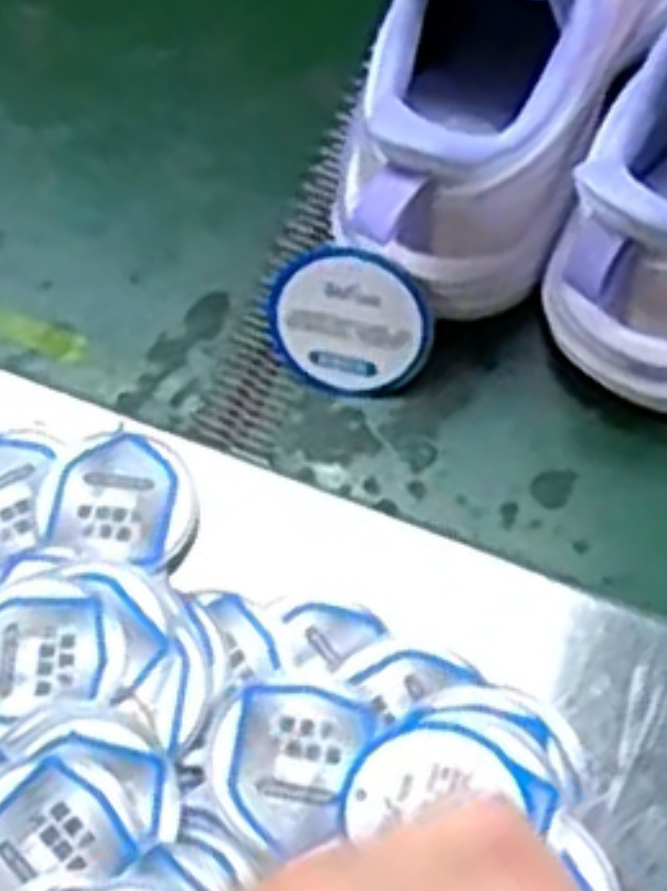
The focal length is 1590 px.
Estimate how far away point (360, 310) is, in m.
0.482
